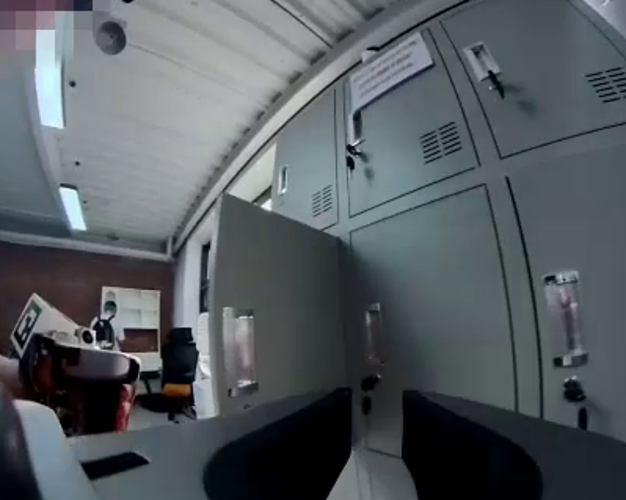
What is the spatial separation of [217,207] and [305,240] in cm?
15.8

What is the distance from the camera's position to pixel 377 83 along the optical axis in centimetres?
49.4

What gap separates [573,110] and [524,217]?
0.603 ft

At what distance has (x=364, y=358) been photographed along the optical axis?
390 mm

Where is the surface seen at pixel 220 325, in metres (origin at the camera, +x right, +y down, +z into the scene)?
(-0.112, 0.086, 0.279)

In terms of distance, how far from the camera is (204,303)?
3.73 metres

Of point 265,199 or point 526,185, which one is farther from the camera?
point 265,199

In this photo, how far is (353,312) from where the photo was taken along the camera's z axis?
0.43m

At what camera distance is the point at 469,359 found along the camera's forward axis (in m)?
0.25

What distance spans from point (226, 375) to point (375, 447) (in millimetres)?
299

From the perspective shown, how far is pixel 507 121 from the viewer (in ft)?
0.84

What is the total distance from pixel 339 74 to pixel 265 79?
0.60m

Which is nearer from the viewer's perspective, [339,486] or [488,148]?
[488,148]

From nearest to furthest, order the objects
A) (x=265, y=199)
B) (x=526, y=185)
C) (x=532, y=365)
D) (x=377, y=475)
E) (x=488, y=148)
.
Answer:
(x=532, y=365) < (x=526, y=185) < (x=488, y=148) < (x=377, y=475) < (x=265, y=199)

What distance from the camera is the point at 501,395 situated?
204mm

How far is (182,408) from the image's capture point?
7.099 feet

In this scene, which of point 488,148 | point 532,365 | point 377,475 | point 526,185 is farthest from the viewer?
point 377,475

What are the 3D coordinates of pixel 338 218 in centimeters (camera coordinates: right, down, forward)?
(5.2, -6.7, 50.8)

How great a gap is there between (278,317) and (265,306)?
2.7 cm

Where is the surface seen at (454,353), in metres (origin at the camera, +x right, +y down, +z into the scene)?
(0.189, 0.145, 0.268)

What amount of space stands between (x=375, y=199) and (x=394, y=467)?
0.49 metres

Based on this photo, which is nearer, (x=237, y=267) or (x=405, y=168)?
(x=237, y=267)

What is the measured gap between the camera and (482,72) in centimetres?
29.5
